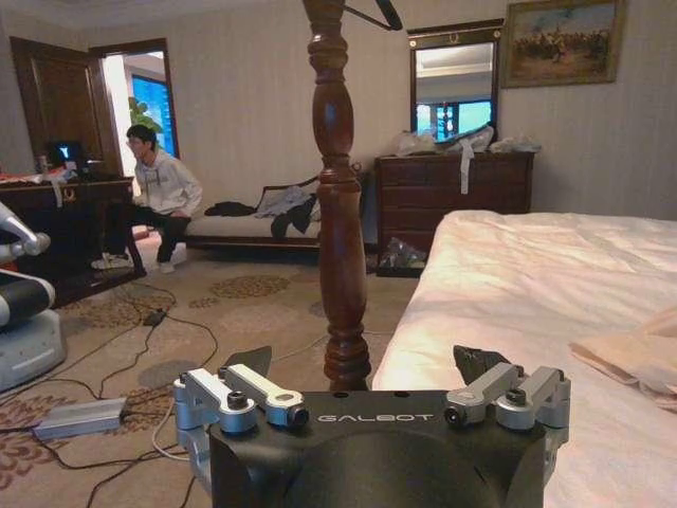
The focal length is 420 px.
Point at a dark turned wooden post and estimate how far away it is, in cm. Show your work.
Position in the image: (342, 248)
Edge pixels: (317, 195), (360, 193)
Apparent span = sqrt((360 - 317)^2 + (195 - 193)^2) = 43 px
Real span: about 8.7 cm
Depth = focal length * real span / apparent span = 420 * 8.7 / 43 = 85.0 cm
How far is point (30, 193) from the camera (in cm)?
245.9
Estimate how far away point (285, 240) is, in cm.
337.5
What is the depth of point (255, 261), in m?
3.785
